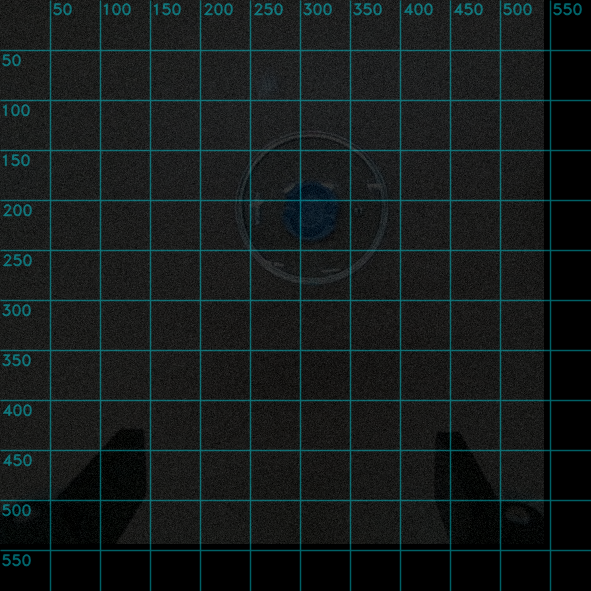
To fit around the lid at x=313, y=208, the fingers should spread 0.169 meters.
